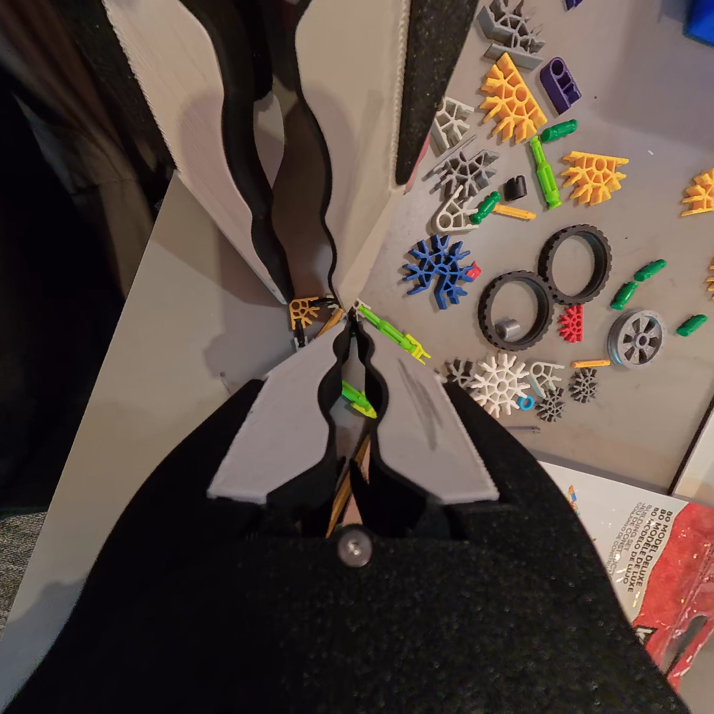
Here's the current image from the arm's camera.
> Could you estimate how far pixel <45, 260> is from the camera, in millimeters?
About 157 millimeters.
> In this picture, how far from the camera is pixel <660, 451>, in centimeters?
About 21.5 centimeters.
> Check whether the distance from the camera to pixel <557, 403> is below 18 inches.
Yes.
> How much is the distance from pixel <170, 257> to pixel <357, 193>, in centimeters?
About 9.6 centimeters.
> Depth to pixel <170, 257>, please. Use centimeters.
About 13.5 centimeters.
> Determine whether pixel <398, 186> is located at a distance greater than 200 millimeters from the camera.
No.
